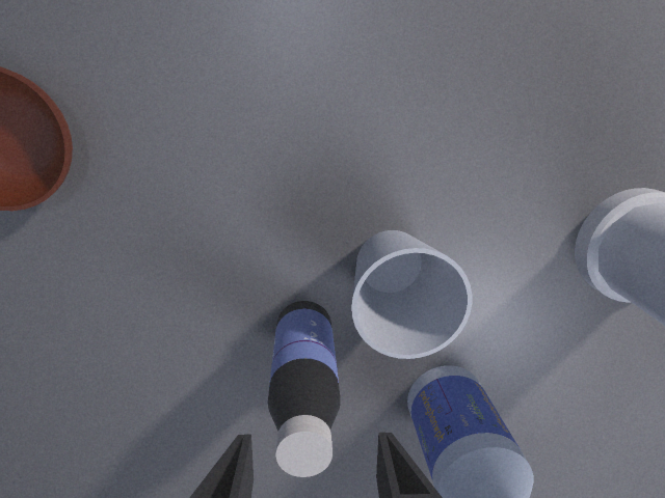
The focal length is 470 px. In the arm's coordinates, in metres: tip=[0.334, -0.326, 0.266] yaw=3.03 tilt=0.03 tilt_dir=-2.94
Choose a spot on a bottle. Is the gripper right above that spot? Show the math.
Bottle: pixel (303, 388)
Spot straight below the gripper: (307, 220)
Offset right in the picture: about -0.004 m
Offset up in the picture: about -0.072 m
Picture right, in the arm's axes = (cos(yaw), sin(yaw)) = (cos(3.03), sin(3.03)) = (-0.994, 0.111)
Picture up, in the arm's axes = (-sin(yaw), cos(yaw)) = (-0.111, -0.994)
Move = offset right * picture right + offset up * picture up = -0.004 * (-0.994, 0.111) + (-0.072) * (-0.111, -0.994) = (0.012, 0.071) m
Target = tip + move = (0.334, -0.326) + (0.012, 0.071) = (0.346, -0.255) m
Distance to move = sqrt(0.012^2 + 0.071^2) = 0.072 m
Lined up (within 0.02 m)? 0.072 >= 0.02, so no
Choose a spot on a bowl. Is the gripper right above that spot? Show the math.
Bowl: pixel (30, 143)
Spot straight below the gripper: (307, 220)
Offset right in the picture: about -0.191 m
Offset up in the picture: about 0.057 m
Picture right, in the arm's axes = (cos(yaw), sin(yaw)) = (cos(3.03), sin(3.03)) = (-0.994, 0.111)
Picture up, in the arm's axes = (-sin(yaw), cos(yaw)) = (-0.111, -0.994)
Move = offset right * picture right + offset up * picture up = -0.191 * (-0.994, 0.111) + 0.057 * (-0.111, -0.994) = (0.184, -0.078) m
Target = tip + move = (0.334, -0.326) + (0.184, -0.078) = (0.518, -0.404) m
Distance to move = sqrt(0.184^2 + (-0.078)^2) = 0.200 m
Lined up (within 0.02 m)? 0.200 >= 0.02, so no
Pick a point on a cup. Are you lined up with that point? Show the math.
Cup: pixel (408, 296)
Spot straight below the gripper: (307, 220)
Offset right in the picture: about 0.078 m
Offset up in the picture: about -0.058 m
Picture right, in the arm's axes = (cos(yaw), sin(yaw)) = (cos(3.03), sin(3.03)) = (-0.994, 0.111)
Picture up, in the arm's axes = (-sin(yaw), cos(yaw)) = (-0.111, -0.994)
Move = offset right * picture right + offset up * picture up = 0.078 * (-0.994, 0.111) + (-0.058) * (-0.111, -0.994) = (-0.071, 0.066) m
Target = tip + move = (0.334, -0.326) + (-0.071, 0.066) = (0.263, -0.260) m
Distance to move = sqrt((-0.071)^2 + 0.066^2) = 0.097 m
Lined up (within 0.02 m)? 0.097 >= 0.02, so no
